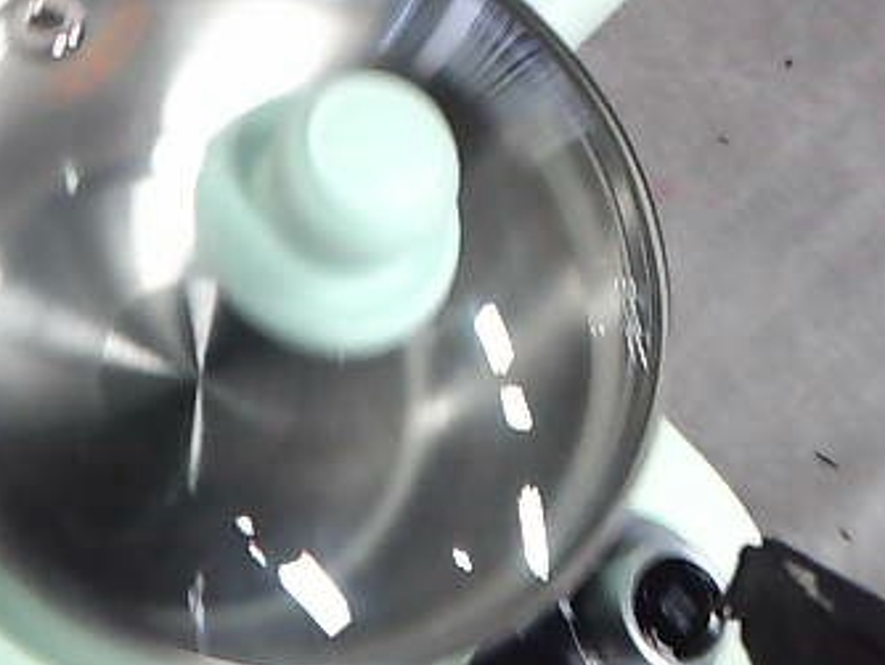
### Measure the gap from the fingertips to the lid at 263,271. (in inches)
3.3

